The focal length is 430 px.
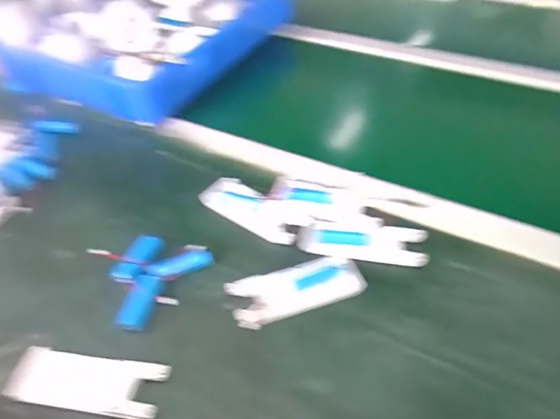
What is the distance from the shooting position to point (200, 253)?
40.1 centimetres

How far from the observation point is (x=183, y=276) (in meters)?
0.391

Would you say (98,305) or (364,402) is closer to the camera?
(364,402)

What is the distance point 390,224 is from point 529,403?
0.606 feet

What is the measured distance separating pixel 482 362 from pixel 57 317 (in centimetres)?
34.9

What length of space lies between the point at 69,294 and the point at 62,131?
10.58 inches

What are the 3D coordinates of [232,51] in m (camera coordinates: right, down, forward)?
(-0.073, -0.242, 0.655)

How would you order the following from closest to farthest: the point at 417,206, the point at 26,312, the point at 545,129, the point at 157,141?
1. the point at 26,312
2. the point at 417,206
3. the point at 157,141
4. the point at 545,129

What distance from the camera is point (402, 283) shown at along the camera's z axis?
38.2 centimetres

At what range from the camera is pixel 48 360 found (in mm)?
331

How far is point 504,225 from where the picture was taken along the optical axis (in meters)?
0.432

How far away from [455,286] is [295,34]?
53.9 cm

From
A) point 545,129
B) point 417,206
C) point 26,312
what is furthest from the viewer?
point 545,129

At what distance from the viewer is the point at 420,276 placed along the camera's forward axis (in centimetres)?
38.6

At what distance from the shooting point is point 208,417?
0.311 meters

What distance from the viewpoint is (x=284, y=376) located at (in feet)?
1.074

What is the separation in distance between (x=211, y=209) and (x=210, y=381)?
0.600 ft

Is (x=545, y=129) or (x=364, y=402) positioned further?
(x=545, y=129)

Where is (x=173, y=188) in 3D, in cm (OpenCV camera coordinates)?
(-12.0, -2.3, 48.1)

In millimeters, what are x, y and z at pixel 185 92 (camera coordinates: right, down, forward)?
(-145, -181, 656)

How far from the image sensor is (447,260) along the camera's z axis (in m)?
0.395

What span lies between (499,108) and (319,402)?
1.172 meters

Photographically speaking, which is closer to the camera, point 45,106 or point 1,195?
point 1,195
